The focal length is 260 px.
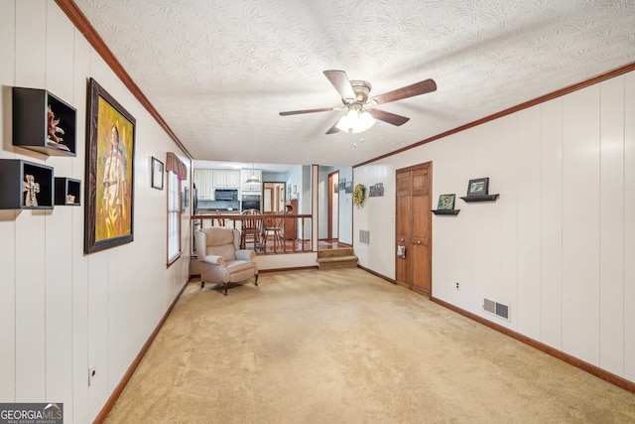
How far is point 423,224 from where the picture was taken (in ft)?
13.8

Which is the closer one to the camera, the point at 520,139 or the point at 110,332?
the point at 110,332

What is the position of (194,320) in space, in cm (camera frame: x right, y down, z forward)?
(-151, 134, 323)

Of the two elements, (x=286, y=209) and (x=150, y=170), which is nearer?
(x=150, y=170)

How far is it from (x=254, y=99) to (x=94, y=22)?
1252 millimetres

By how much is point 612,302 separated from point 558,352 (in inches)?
26.6

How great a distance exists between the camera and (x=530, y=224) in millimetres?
2688

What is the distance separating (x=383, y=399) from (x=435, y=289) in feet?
8.00

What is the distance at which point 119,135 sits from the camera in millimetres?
1909

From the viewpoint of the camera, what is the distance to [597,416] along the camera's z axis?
1.74 m

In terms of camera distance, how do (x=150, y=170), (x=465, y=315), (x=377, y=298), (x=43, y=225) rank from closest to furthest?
1. (x=43, y=225)
2. (x=150, y=170)
3. (x=465, y=315)
4. (x=377, y=298)

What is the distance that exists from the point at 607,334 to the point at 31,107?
3897 millimetres

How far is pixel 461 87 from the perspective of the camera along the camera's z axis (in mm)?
2350

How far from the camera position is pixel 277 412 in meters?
1.75

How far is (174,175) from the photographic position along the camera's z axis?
402cm

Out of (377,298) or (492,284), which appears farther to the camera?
(377,298)

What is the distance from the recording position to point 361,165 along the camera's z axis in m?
6.13

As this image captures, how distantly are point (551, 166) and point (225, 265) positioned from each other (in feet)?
14.4

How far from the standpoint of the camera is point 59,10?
4.30ft

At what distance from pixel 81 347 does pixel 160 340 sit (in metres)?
1.42

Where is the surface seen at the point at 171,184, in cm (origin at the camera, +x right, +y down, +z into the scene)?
(-210, -40, 376)

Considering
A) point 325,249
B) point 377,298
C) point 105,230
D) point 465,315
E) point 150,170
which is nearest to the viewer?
point 105,230

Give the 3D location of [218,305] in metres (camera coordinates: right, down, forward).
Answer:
(-1.42, 1.34, 3.75)
